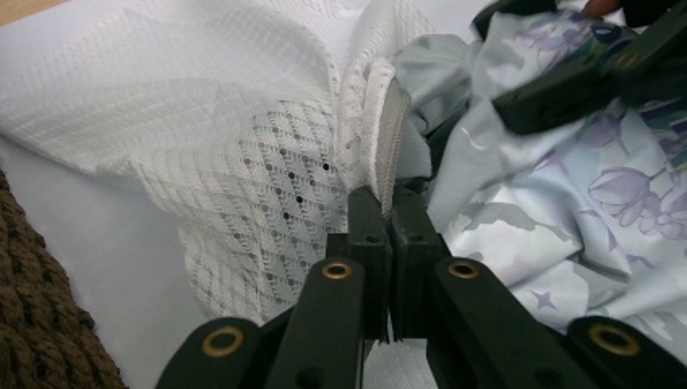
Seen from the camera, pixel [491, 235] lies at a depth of 4.7 in.
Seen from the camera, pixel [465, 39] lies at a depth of 11.0 in.
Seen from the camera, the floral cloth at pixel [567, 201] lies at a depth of 5.4 in.
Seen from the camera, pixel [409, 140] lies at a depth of 4.6 in.
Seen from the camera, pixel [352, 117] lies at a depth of 4.6 in.
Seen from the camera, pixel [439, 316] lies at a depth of 2.7 in.
